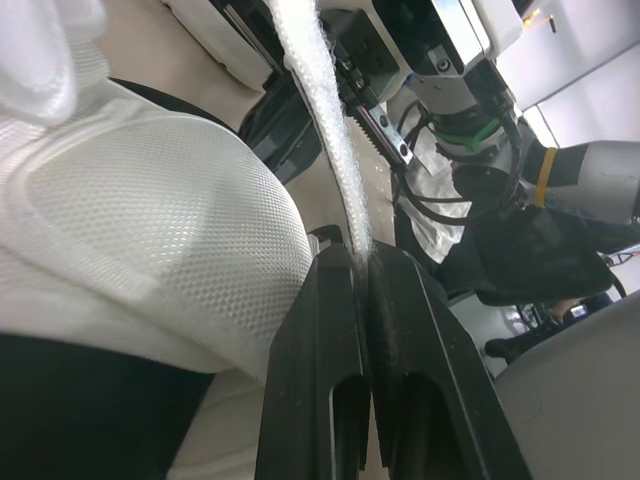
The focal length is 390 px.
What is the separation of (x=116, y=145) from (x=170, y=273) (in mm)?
35

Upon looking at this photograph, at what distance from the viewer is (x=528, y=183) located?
1.019 feet

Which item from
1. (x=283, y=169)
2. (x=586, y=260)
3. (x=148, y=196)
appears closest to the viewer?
(x=148, y=196)

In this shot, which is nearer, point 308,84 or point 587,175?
point 308,84

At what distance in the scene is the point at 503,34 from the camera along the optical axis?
5.27 inches

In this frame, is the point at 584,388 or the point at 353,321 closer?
the point at 353,321

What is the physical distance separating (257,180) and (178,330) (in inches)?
2.15

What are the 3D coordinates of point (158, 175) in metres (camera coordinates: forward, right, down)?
(0.086, -0.036, -0.014)

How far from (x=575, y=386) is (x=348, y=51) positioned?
0.23 m

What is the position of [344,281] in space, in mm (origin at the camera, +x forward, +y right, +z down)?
(71, 4, 8)

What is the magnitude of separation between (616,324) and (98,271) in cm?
29.9

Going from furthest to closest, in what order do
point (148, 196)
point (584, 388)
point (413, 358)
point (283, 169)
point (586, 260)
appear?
point (586, 260) > point (584, 388) > point (283, 169) > point (148, 196) > point (413, 358)

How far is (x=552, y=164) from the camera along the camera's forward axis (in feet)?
0.98

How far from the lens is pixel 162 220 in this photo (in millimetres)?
79

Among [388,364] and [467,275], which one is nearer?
[388,364]

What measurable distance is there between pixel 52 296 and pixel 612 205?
0.33 meters

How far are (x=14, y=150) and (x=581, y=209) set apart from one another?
33.6 cm

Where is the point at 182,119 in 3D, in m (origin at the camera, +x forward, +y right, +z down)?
(0.112, -0.040, -0.034)

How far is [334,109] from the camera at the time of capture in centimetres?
7.6

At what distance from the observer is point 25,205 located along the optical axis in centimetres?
6.9

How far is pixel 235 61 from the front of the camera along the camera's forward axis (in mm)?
258

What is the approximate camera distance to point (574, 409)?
0.23 metres

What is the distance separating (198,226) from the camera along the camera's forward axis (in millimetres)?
83
